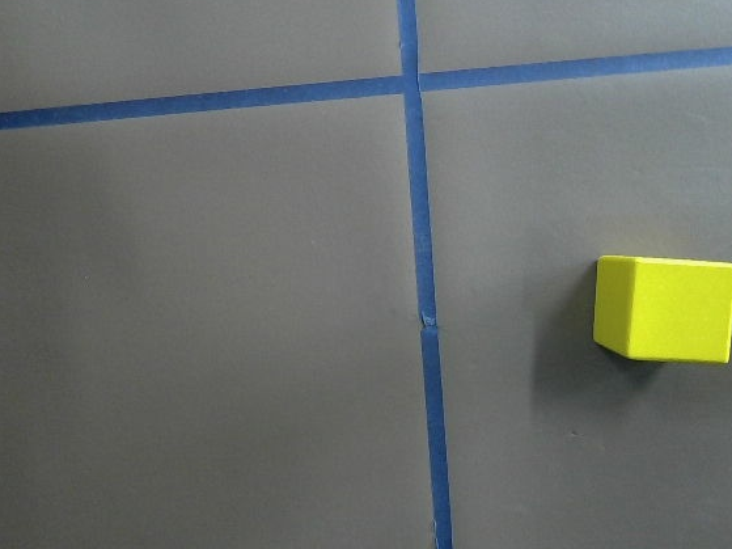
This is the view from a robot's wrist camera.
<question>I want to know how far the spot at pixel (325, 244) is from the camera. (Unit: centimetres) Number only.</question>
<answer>34.6</answer>
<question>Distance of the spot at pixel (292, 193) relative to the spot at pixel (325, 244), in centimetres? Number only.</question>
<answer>3.4</answer>
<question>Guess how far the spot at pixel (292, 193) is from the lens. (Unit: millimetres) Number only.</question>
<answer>345</answer>
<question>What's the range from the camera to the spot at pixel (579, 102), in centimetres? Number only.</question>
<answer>33.9</answer>
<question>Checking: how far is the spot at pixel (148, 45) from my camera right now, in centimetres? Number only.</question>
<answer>34.3</answer>
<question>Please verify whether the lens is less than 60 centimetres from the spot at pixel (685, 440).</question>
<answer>yes</answer>
